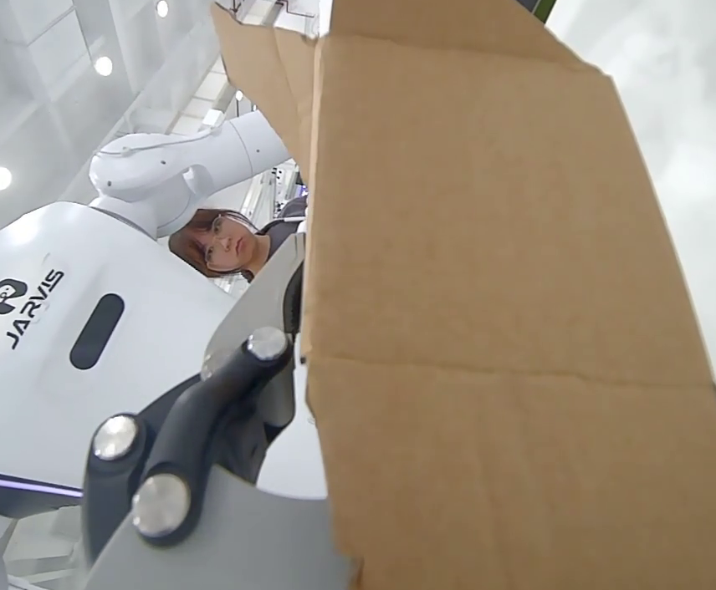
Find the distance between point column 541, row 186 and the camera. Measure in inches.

3.2

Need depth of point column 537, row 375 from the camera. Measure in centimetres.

6.7

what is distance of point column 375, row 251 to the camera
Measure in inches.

2.8

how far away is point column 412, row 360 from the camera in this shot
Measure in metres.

0.064

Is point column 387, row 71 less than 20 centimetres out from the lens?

yep

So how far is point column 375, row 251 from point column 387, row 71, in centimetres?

4.8

